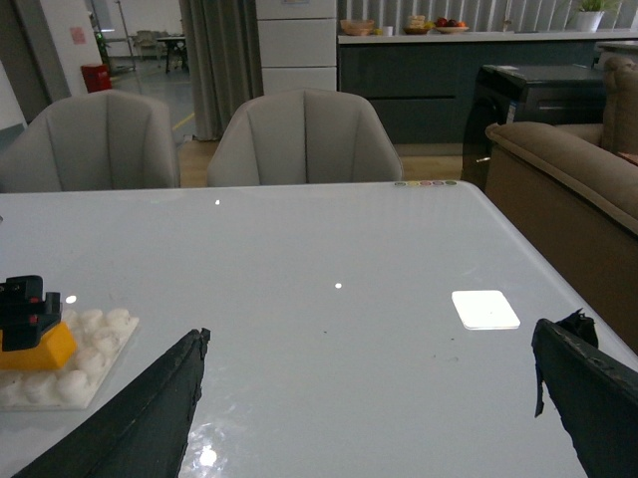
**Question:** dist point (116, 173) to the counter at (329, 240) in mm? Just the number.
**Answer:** 637

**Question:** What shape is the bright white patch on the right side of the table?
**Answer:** A square with rounded corners

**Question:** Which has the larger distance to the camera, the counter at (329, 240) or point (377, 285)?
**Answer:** counter at (329, 240)

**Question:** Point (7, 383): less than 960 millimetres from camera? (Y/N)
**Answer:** Y.

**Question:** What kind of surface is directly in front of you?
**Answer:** A smooth, light grey tabletop

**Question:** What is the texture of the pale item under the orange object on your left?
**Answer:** It is bumpy, with rows of rounded knobs.

